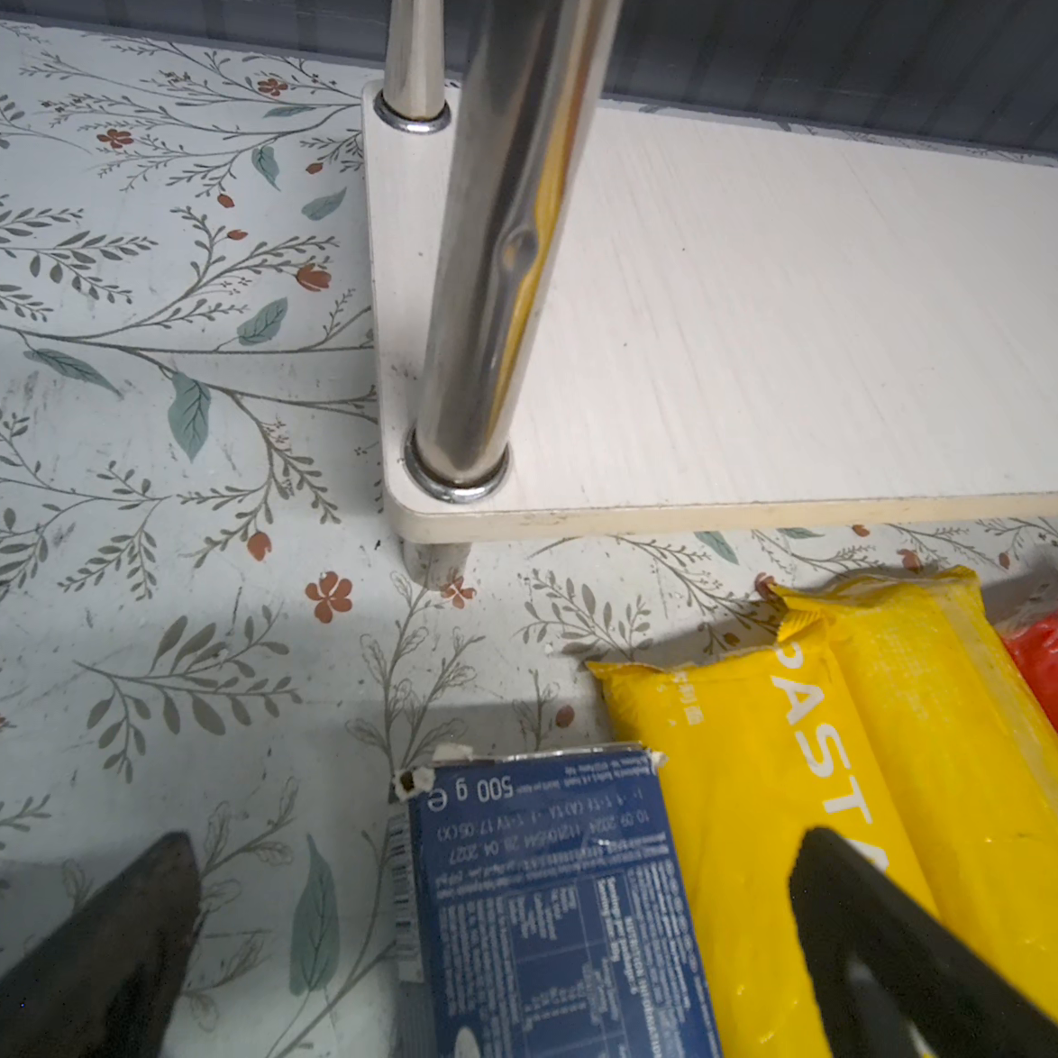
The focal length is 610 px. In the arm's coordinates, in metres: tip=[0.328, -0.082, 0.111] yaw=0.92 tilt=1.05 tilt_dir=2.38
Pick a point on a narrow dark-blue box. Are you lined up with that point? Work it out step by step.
Narrow dark-blue box: at (545, 925)
Spot straight below the gripper: (447, 885)
Error right in the picture: about 0.024 m
Error up in the picture: about -0.008 m
Picture right, in the arm's axes = (cos(yaw), sin(yaw)) = (cos(0.92), sin(0.92)) = (0.606, 0.796)
Picture up, in the arm's axes = (-sin(yaw), cos(yaw)) = (-0.796, 0.606)
Move = error right * picture right + error up * picture up = 0.024 * (0.606, 0.796) + (-0.008) * (-0.796, 0.606) = (0.021, 0.014) m
Target = tip + move = (0.328, -0.082) + (0.021, 0.014) = (0.349, -0.068) m
Length of the move = sqrt(0.021^2 + 0.014^2) = 0.025 m
Lined up (within 0.02 m)? 0.025 >= 0.02, so no
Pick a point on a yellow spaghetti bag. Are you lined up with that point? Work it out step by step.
Yellow spaghetti bag: at (1038, 887)
Spot straight below the gripper: (447, 885)
Error right in the picture: about 0.178 m
Error up in the picture: about 0.000 m
Picture right, in the arm's axes = (cos(yaw), sin(yaw)) = (cos(0.92), sin(0.92)) = (0.606, 0.796)
Picture up, in the arm's axes = (-sin(yaw), cos(yaw)) = (-0.796, 0.606)
Move = error right * picture right + error up * picture up = 0.178 * (0.606, 0.796) + 0.000 * (-0.796, 0.606) = (0.108, 0.142) m
Target = tip + move = (0.328, -0.082) + (0.108, 0.142) = (0.436, 0.060) m
Length of the move = sqrt(0.108^2 + 0.142^2) = 0.178 m
Lined up (within 0.02 m)? 0.178 >= 0.02, so no
